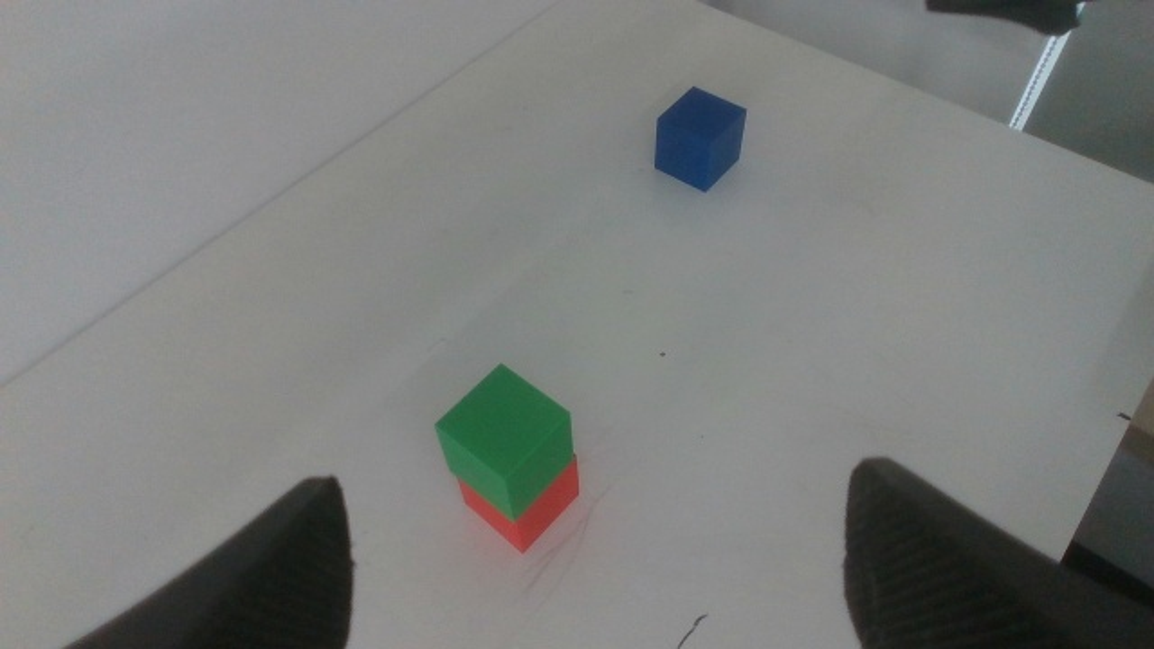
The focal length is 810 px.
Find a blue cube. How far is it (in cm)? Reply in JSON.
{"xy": [700, 137], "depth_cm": 63.2}
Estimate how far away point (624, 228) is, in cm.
65.2
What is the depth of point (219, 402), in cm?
58.2
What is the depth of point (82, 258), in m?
0.560
